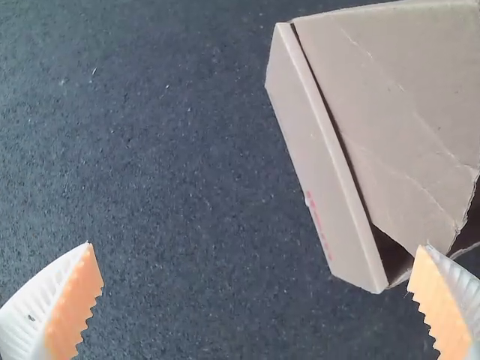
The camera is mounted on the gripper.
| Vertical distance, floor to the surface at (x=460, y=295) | 15.5 cm |
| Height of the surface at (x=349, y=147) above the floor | 8.6 cm |
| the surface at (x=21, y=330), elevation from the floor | 16.2 cm |
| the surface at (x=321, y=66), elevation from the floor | 9.3 cm |
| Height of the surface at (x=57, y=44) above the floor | 0.0 cm |
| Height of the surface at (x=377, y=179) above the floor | 9.6 cm |
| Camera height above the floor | 24.9 cm |
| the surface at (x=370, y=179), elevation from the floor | 9.0 cm |
